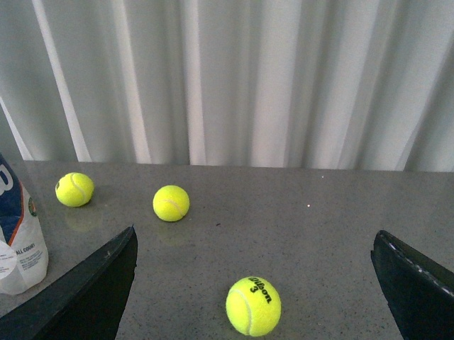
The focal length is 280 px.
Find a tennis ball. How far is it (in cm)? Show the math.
Location: (252, 304)
Edge pixels: (225, 306), (280, 306)
Apparent size = 280 - 225 = 55 px
Physical size ≈ 6.5 cm
Distance from the camera = focal length * physical size / apparent size = 280 * 6.5 / 55 = 33.1 cm
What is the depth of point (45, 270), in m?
0.417
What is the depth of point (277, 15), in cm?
55.4
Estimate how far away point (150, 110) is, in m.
0.657
